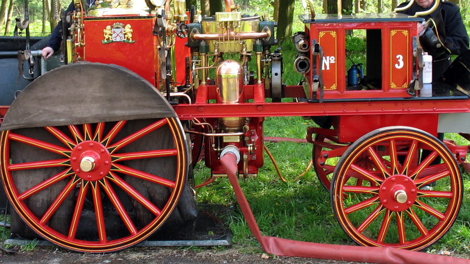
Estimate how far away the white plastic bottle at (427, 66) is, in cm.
401.2
